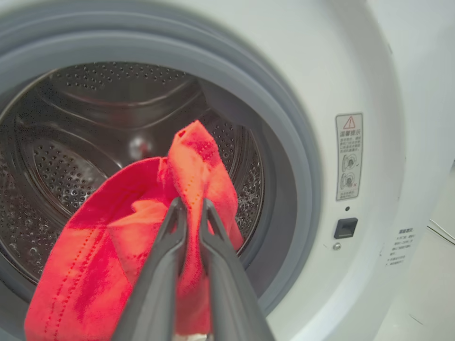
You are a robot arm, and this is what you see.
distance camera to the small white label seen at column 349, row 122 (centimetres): 16.3
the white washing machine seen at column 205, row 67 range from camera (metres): 0.136
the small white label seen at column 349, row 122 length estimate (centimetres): 6.5
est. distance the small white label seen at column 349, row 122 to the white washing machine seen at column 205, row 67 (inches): 4.3
